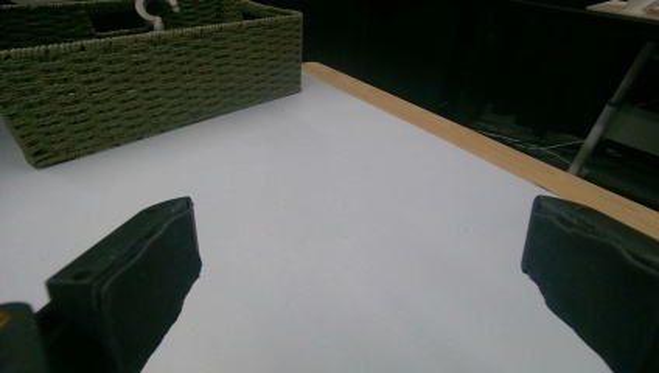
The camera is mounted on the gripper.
| measured depth of pixel [81, 167] | 38 cm |
| pixel [261, 22] depth (from camera) | 47 cm |
| distance from pixel [457, 238] to pixel [81, 167] | 41 cm |
| d(pixel [261, 22], pixel [64, 249]) | 36 cm |
| foreground pick, pixel [55, 42] vs pixel [457, 238] | Pixel [457, 238] |
| excess range of pixel [518, 83] relative to pixel [64, 249] | 158 cm |
| pixel [254, 299] z-depth | 25 cm |
| pixel [518, 83] distance from pixel [254, 299] | 207 cm |
